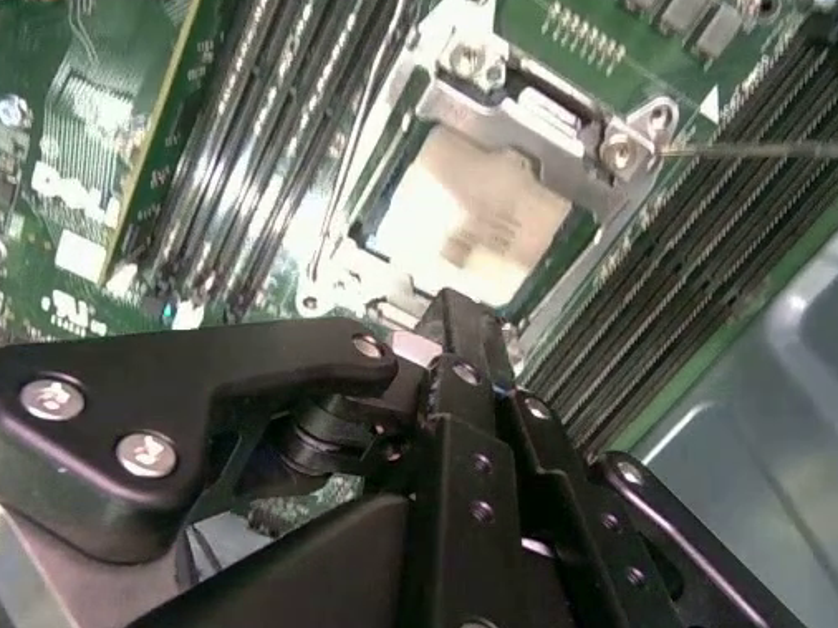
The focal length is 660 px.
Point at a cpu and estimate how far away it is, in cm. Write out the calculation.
Position in the image: (469, 221)
Edge pixels: (429, 288), (514, 152)
Apparent size = sqrt((514 - 429)^2 + (288 - 152)^2) = 160 px
True size ≈ 4.4 cm
Distance from the camera = focal length * true size / apparent size = 660 * 4.4 / 160 = 18.2 cm
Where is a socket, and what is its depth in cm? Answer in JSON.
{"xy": [457, 75], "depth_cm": 16.5}
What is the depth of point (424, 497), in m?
0.08
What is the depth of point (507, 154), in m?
0.17
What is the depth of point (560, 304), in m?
0.20
